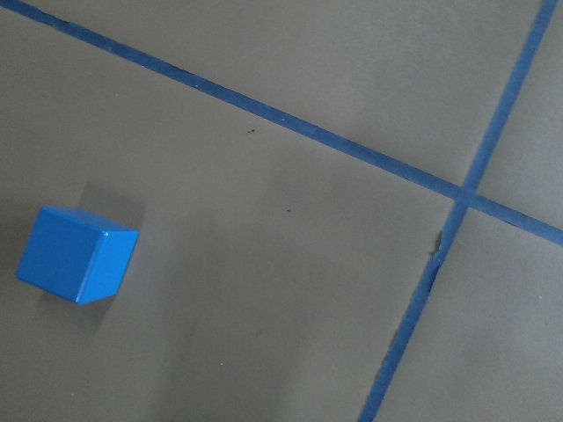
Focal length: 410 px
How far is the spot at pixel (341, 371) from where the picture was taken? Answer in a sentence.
The depth is 289 mm.
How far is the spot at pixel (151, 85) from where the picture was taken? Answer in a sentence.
The depth is 312 mm.
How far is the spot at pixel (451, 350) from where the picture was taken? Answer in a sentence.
The depth is 284 mm.
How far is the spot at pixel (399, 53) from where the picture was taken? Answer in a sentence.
The depth is 298 mm.
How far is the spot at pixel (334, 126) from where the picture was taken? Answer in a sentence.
The depth is 299 mm.
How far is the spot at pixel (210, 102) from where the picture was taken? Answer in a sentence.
The depth is 308 mm.
